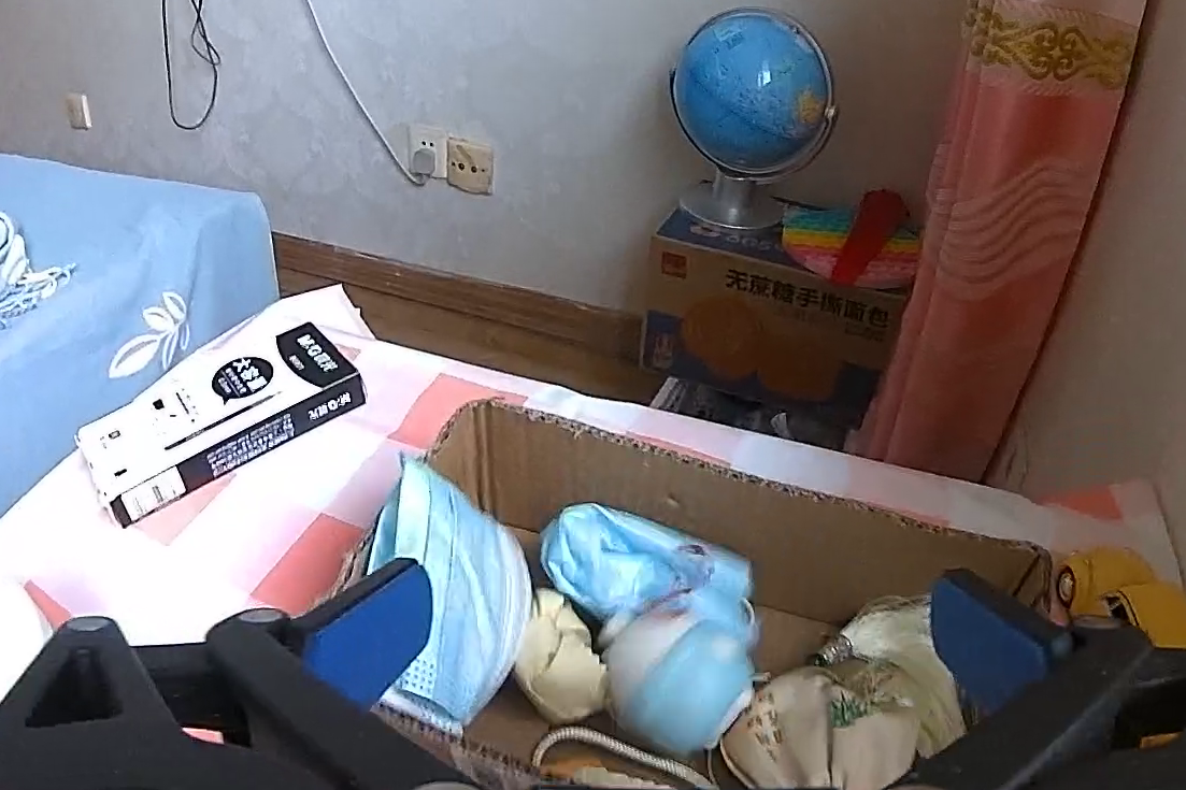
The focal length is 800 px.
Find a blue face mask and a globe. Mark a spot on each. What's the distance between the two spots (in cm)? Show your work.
Blue face mask: pixel (475, 569), depth ≈ 24.4 cm
Globe: pixel (751, 83), depth ≈ 90.1 cm
Gap across the image ≈ 43.9 cm
Depth gap = 90.1 - 24.4 = 65.7 cm
Total distance = sqrt(gap across the image^2 + depth gap^2) = sqrt(43.9^2 + 65.7^2) = 79.0 cm
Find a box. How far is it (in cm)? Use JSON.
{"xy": [248, 389], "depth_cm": 37.2}
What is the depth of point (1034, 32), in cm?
58.5
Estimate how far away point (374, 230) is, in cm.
142.0
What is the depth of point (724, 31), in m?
0.906
